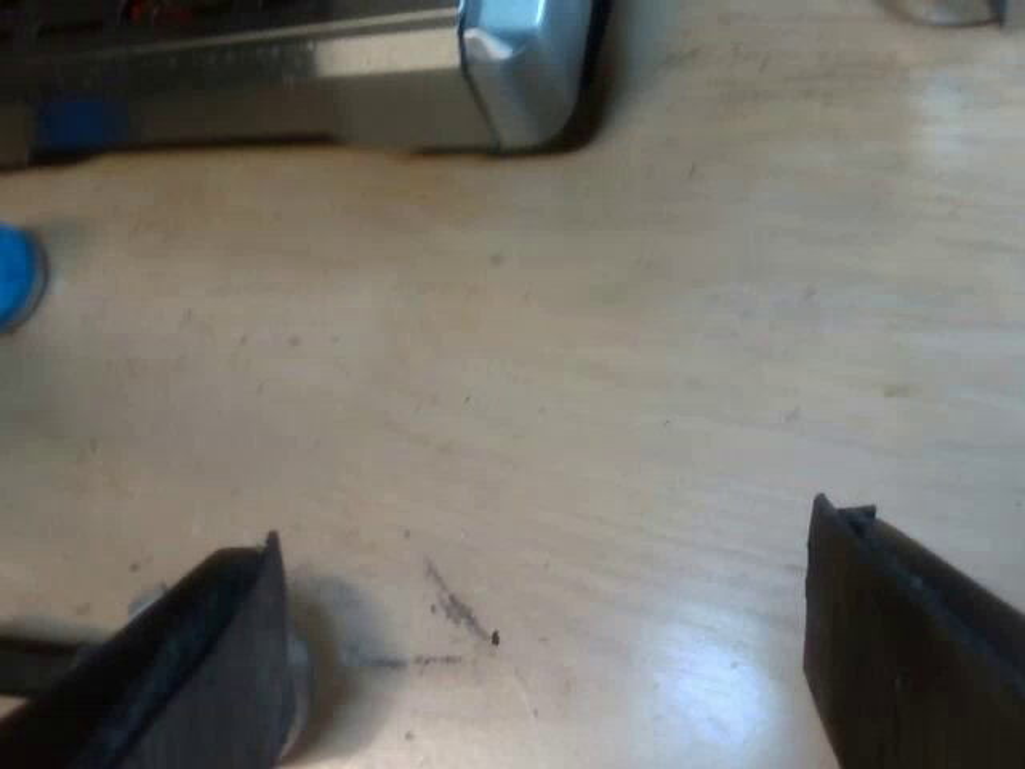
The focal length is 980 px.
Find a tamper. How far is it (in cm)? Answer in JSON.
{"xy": [16, 273], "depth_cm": 40.9}
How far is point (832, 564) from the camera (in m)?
0.105
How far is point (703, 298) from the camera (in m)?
0.302
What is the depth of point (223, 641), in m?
0.094
